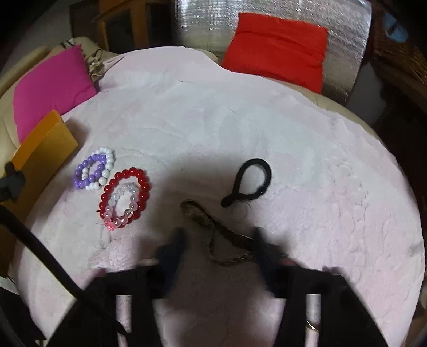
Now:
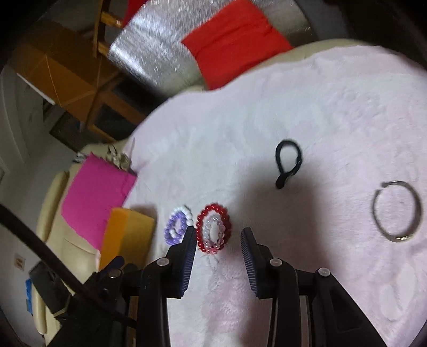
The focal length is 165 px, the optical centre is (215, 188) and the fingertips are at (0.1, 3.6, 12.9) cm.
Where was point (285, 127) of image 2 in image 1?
[268, 148]
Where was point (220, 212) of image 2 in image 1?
[142, 185]
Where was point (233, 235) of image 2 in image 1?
[140, 222]
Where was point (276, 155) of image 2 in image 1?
[241, 167]
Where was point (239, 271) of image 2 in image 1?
[128, 265]
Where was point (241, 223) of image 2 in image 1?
[157, 214]
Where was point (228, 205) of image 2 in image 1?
[155, 183]
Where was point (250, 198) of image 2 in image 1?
[183, 193]
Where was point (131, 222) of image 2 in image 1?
[54, 133]
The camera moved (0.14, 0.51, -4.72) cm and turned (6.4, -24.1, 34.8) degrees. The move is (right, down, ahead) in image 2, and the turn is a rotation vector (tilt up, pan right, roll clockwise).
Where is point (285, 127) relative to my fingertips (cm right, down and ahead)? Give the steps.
Same point in image 1: (268, 148)
Lens distortion: too large to triangulate
Estimated depth ≈ 20.9 cm
Right of the camera ≈ 10.0 cm
Down from the camera ≈ -8.7 cm
Offset = (right, down, depth) - fingertips = (10.0, -8.7, 20.9) - (0.1, 3.6, 12.9) = (9.9, -12.3, 8.0) cm
Is that point where the fingertips would close? no
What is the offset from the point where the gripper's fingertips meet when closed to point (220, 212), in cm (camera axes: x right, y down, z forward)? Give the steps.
Same point in image 1: (142, 185)
Lens distortion: too large to triangulate
Estimated depth ≈ 21.1 cm
Right of the camera = (x - centre x) * depth / focal length = (220 - 215) * 21.1 / 165 = 0.6 cm
Down from the camera = (y - centre y) * depth / focal length = (212 - 188) * 21.1 / 165 = 3.1 cm
Offset = (right, down, depth) - fingertips = (0.6, 3.1, 21.1) - (0.1, 3.6, 12.9) = (0.5, -0.5, 8.2) cm
Is that point where the fingertips would close? no
